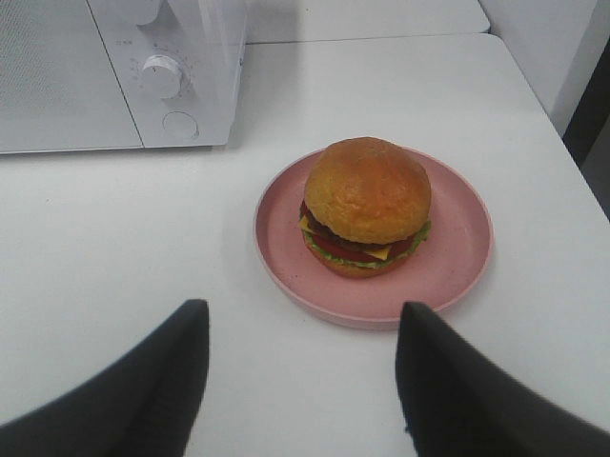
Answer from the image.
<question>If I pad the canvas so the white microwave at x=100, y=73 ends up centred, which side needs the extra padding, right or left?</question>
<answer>left</answer>
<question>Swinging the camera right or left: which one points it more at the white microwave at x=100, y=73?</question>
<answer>left</answer>
